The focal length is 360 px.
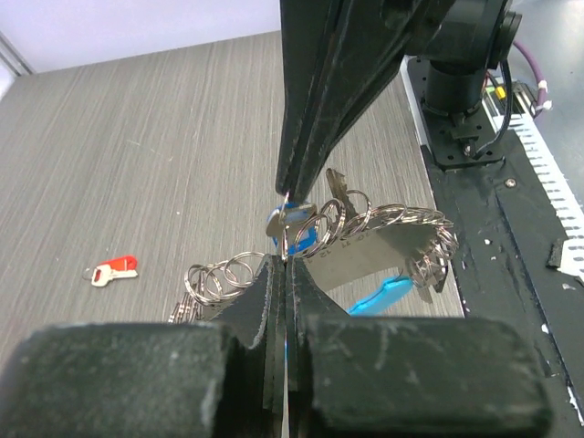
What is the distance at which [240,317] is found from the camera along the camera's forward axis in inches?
3.28

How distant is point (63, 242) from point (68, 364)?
47.5 cm

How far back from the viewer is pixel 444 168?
1.269 feet

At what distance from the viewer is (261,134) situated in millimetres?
472

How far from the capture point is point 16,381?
0.030 meters

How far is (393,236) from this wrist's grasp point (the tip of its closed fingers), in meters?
0.051

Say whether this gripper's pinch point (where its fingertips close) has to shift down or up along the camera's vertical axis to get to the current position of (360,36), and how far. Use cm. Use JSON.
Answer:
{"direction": "up", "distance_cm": 7.3}

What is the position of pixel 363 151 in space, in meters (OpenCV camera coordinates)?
(0.084, -0.082, 0.425)

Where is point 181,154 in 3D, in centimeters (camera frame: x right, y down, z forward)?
(-14.9, -8.9, 47.7)

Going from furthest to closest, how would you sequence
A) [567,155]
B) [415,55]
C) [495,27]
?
[567,155] → [495,27] → [415,55]

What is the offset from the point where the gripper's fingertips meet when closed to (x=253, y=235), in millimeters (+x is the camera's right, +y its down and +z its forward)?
(-39, -2, 237)

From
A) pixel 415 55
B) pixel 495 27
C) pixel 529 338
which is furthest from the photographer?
pixel 495 27

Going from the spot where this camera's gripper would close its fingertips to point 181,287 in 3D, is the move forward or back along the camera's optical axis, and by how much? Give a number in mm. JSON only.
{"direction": "forward", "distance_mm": 217}

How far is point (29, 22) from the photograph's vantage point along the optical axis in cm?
64.6

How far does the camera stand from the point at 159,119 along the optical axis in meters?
0.529

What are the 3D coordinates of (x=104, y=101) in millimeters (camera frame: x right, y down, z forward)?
(-308, -195, 582)

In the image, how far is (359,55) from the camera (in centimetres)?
10.8

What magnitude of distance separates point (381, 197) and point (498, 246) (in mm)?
121

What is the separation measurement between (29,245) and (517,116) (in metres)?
0.607

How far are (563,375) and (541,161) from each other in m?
0.216

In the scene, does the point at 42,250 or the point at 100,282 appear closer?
the point at 100,282

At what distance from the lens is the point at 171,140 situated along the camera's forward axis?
0.498 metres

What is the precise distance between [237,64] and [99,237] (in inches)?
13.43

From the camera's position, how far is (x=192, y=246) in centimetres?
39.3

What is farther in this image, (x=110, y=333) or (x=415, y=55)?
(x=415, y=55)

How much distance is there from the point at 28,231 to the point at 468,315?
1.680 ft
